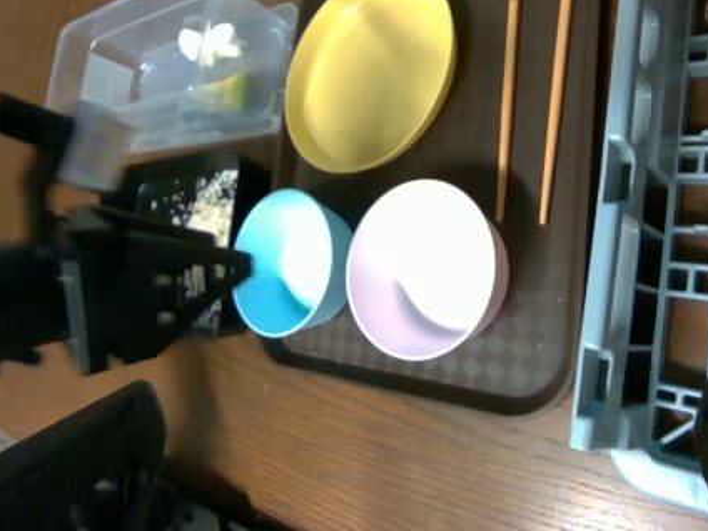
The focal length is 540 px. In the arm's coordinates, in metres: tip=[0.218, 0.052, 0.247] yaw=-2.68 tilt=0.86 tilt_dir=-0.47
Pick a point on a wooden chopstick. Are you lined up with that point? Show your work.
Wooden chopstick: at (548, 187)
Going straight down, the gripper lands at: (680, 377)
Offset right in the image ≈ -0.070 m
Offset up in the image ≈ 0.119 m
Image right, in the arm's axes = (cos(yaw), sin(yaw)) = (cos(-2.68), sin(-2.68)) = (-0.895, -0.445)
Image up, in the arm's axes = (-sin(yaw), cos(yaw)) = (0.445, -0.895)
Move = offset right × image right + offset up × image up = -0.070 × (-0.895, -0.445) + 0.119 × (0.445, -0.895) = (0.116, -0.075) m
Target = tip + move = (0.218, 0.052) + (0.116, -0.075) = (0.334, -0.023) m
Distance to move = √(0.116² + (-0.075)²) = 0.138 m
Lined up (within 0.02 m)? 0.138 ≥ 0.02, so no
